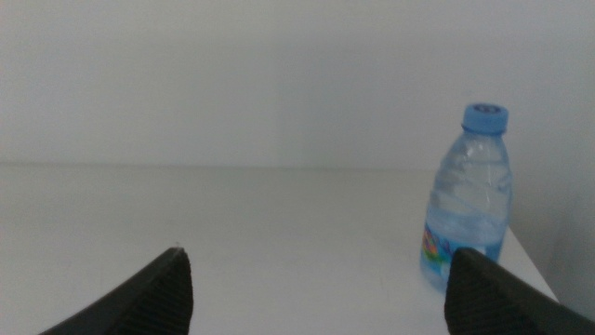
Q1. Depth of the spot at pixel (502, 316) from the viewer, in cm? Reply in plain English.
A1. Measured from the camera, the spot at pixel (502, 316) is 9 centimetres away.

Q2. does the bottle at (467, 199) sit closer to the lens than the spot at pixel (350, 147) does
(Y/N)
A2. Y

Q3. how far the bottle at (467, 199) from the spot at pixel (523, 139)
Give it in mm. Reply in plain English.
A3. The segment joining the bottle at (467, 199) and the spot at pixel (523, 139) has a length of 301 millimetres.

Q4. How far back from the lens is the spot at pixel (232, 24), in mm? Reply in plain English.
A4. Along the camera's viewing axis, the spot at pixel (232, 24) is 531 millimetres out.

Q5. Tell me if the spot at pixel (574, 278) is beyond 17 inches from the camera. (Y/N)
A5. Y

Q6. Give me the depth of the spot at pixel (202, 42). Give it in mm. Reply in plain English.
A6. In this image, the depth of the spot at pixel (202, 42) is roughly 543 millimetres.

